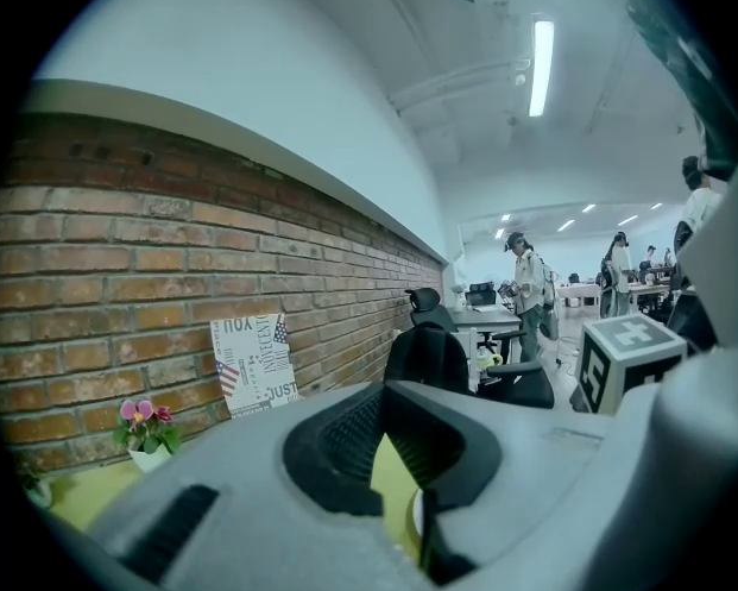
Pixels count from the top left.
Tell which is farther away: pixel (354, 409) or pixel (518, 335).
Pixel (518, 335)
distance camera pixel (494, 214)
Approx. 222.4 cm
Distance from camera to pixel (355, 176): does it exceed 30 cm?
Yes
